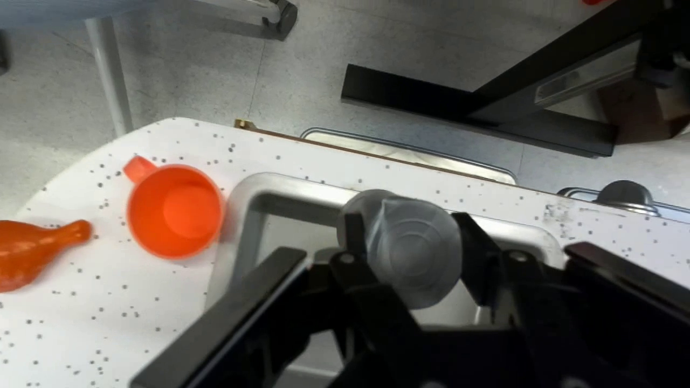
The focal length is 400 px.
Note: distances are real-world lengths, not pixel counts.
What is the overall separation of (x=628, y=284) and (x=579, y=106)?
1.047m

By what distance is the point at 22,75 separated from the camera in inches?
31.57

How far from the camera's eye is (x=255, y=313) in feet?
0.306

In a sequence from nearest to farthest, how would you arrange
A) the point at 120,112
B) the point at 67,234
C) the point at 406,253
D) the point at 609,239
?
the point at 406,253, the point at 67,234, the point at 609,239, the point at 120,112

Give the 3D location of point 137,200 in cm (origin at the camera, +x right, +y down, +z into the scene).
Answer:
(-12.6, 0.4, 24.2)

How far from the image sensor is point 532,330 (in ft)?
0.269

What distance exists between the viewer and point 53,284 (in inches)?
10.40

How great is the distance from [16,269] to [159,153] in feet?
0.362

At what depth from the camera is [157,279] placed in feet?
0.884

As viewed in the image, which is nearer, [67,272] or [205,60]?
[67,272]

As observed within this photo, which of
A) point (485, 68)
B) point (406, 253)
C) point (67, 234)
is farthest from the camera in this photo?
point (485, 68)

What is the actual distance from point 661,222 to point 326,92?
2.128 ft

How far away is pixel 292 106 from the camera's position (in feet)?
2.752

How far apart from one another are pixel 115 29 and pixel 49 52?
13.9 centimetres

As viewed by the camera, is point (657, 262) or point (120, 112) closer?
point (657, 262)

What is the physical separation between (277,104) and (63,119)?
43.3 cm

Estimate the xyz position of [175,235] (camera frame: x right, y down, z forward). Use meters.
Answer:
(-0.113, 0.027, 0.264)

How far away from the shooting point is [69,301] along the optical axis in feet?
0.867

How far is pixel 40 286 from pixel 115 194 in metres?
0.077

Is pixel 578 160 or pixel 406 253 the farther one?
pixel 578 160

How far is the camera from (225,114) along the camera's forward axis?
0.828m

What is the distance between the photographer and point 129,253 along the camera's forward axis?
0.887ft

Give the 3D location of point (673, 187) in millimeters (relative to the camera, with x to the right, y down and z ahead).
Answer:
(816, -17, 981)
